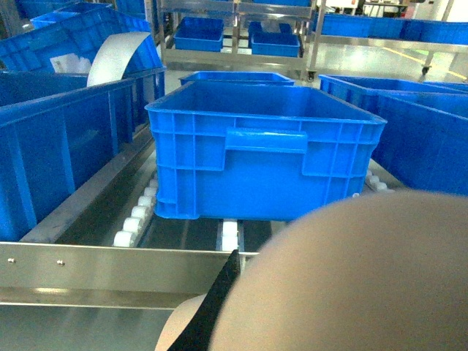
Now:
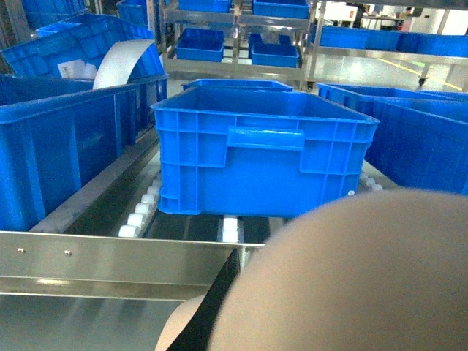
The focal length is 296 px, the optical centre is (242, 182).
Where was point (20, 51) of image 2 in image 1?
[10, 45]
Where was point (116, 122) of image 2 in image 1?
[111, 120]
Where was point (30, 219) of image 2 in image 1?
[20, 227]
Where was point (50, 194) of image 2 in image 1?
[42, 198]
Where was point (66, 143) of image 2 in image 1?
[57, 146]
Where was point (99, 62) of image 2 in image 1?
[93, 56]
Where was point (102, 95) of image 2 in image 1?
[95, 93]
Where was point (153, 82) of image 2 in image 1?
[150, 75]
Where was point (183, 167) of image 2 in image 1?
[180, 171]
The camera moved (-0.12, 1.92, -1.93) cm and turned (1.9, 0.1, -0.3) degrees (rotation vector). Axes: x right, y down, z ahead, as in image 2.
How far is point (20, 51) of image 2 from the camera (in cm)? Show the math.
In image 1: (10, 45)
Lens distortion: small
Corrected for the turn = (10, 45) rotated by (-1.9, -0.1, 0.3) degrees = (13, 55)
Disparity in x = 13 - 20 = -7 px, too small to triangulate
Depth: about 75.7 cm
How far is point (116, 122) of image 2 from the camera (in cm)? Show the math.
In image 1: (111, 120)
Lens distortion: small
Corrected for the turn = (111, 120) rotated by (-1.9, -0.1, 0.3) degrees = (112, 129)
Disparity in y = 129 - 122 = 7 px, too small to triangulate
Depth: about 61.2 cm
